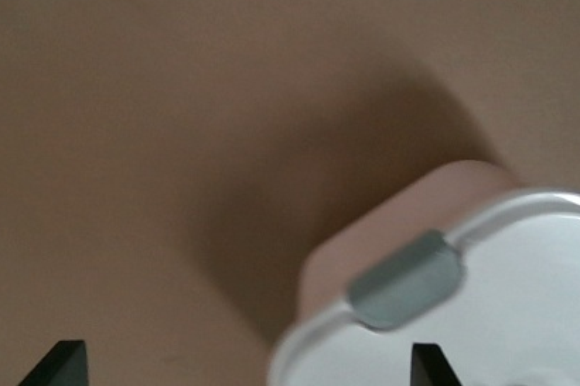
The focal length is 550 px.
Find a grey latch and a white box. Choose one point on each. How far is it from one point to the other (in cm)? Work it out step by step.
Grey latch: at (403, 280), depth ≈ 29.9 cm
White box: at (532, 359), depth ≈ 32.1 cm
Difference in the image plane ≈ 9.6 cm
Depth difference = 32.1 - 29.9 = 2.2 cm
Distance = √(difference in the image plane² + depth difference²) = √(9.6² + 2.2²) = 9.8 cm
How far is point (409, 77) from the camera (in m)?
0.42
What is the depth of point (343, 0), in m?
0.40
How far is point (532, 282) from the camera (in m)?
0.30
